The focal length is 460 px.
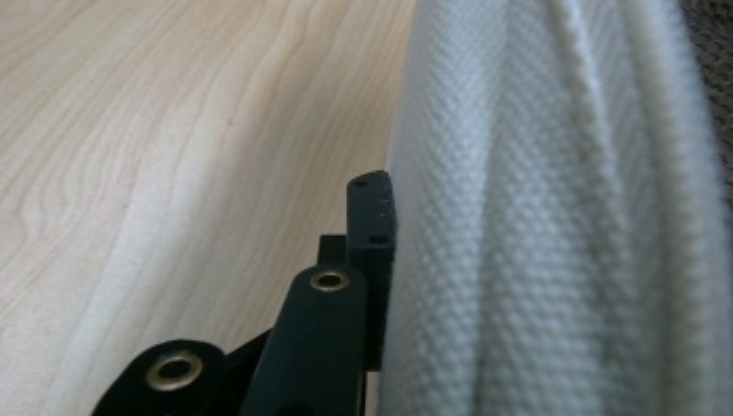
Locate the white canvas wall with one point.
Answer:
[553, 232]

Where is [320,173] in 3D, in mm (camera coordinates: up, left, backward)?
(16, 22, -217)

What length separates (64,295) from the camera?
6.46 inches

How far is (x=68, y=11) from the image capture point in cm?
23.3

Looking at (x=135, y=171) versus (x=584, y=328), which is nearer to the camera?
(x=584, y=328)

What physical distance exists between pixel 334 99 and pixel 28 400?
0.18 metres

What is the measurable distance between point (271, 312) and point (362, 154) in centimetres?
9.1

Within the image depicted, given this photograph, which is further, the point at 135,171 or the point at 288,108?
the point at 288,108

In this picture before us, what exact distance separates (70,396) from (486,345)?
15.0 centimetres

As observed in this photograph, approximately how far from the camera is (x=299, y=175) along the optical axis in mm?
213

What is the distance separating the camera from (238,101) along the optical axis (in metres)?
0.23

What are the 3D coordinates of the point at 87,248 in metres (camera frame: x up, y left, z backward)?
(-0.016, 0.108, -0.174)

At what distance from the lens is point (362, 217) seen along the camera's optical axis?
0.304ft

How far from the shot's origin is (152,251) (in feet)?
0.59

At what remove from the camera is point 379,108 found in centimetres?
24.7

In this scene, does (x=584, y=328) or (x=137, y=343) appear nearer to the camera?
(x=584, y=328)

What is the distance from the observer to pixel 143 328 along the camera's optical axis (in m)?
0.17

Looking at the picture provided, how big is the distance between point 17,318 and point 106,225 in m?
0.04
